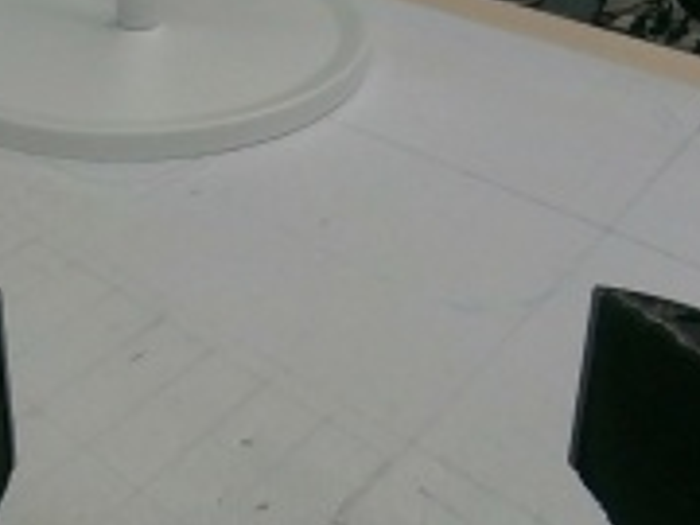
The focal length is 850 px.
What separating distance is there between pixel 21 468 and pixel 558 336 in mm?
151

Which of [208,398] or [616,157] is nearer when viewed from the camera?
[208,398]

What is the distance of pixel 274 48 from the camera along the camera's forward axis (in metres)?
0.37

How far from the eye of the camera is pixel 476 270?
273mm

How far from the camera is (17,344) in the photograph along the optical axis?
0.736ft

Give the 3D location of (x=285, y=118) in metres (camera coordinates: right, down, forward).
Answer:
(-0.026, -0.055, 0.330)

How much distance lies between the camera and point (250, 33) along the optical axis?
14.98 inches

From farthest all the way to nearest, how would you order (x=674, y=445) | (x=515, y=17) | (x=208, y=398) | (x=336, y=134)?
1. (x=515, y=17)
2. (x=336, y=134)
3. (x=208, y=398)
4. (x=674, y=445)

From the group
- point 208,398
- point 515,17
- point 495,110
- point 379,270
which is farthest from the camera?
point 515,17

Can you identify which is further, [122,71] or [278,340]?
[122,71]

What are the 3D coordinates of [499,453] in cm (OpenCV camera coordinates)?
(3.6, 4.7, 21.3)

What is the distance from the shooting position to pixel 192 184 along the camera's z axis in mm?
298

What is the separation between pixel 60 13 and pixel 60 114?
10.4 cm

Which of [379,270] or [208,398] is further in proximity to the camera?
[379,270]

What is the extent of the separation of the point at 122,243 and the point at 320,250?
6.4cm

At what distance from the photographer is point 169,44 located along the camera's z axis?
0.36m

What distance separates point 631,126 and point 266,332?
194 millimetres

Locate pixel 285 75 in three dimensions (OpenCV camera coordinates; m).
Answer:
(-0.027, -0.076, 0.349)

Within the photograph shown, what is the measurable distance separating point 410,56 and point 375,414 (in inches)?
8.86

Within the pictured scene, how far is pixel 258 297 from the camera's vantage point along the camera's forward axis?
0.826 feet

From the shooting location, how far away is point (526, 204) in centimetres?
30.6

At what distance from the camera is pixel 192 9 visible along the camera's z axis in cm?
39.9

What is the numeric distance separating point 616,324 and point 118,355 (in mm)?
156
